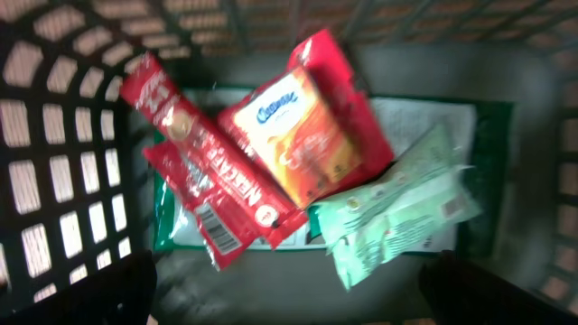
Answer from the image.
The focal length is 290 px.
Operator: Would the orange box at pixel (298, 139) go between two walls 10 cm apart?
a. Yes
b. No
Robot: a
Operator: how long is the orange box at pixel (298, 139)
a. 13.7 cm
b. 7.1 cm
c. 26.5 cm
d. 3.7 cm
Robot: b
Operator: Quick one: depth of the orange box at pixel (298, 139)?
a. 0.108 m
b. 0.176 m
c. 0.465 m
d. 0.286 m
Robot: b
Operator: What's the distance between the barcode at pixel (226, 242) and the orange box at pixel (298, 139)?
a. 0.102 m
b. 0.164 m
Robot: a
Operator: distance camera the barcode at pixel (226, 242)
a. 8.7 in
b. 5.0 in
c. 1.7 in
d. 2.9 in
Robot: a
